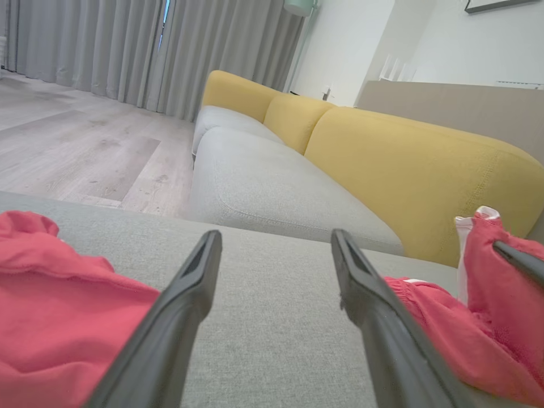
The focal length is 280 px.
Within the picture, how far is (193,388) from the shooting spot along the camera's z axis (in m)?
0.171

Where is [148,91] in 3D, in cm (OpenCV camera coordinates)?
(-140.6, -128.4, 319.9)

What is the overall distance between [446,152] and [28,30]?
3.812 m

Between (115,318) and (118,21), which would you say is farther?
(118,21)

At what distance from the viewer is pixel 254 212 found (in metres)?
0.615

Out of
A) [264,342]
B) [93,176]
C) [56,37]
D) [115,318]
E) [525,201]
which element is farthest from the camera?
[56,37]

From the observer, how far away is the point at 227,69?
3277mm

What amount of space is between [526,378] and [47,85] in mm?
3752

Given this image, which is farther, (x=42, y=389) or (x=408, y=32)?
(x=408, y=32)

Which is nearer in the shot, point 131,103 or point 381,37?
point 381,37

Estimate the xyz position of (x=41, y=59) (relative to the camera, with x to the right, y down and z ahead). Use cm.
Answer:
(-236.5, -148.9, 280.4)

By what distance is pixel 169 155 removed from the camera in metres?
1.911

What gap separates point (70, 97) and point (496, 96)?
3.150 m

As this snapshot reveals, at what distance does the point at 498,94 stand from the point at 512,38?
52.1 centimetres

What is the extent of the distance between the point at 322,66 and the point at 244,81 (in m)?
0.728

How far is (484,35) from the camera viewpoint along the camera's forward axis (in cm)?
137.3

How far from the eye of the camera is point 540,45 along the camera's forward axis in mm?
1113

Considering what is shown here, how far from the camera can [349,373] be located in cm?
22.5

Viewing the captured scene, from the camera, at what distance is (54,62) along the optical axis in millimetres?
2856

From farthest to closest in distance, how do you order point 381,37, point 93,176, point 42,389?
point 381,37 > point 93,176 > point 42,389

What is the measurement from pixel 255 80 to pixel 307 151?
213.1cm

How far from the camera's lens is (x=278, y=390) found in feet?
0.631

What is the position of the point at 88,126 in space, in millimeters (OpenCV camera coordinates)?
(-1267, -539, 1918)
